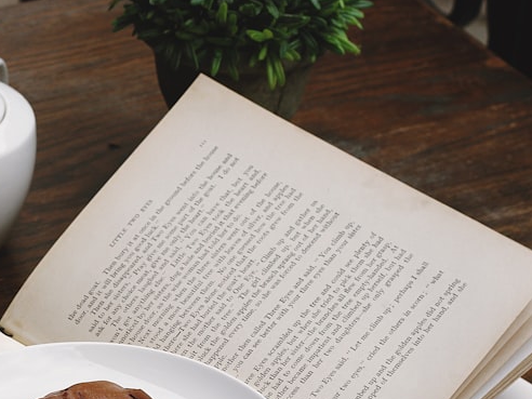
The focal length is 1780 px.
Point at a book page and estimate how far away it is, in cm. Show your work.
Position in the image: (282, 276)
Endpoints: (79, 220), (499, 336)
Size in the image = √((499 − 79)² + (336 − 220)²) = 436 px
Real size ≈ 21.2 cm
Distance = focal length × real size / size in the image = 1780 × 21.2 / 436 = 86.6 cm
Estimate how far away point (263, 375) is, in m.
0.84
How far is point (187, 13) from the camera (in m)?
0.95
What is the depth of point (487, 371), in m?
0.81
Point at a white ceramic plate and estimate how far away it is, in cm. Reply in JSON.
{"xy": [47, 369], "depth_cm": 82.5}
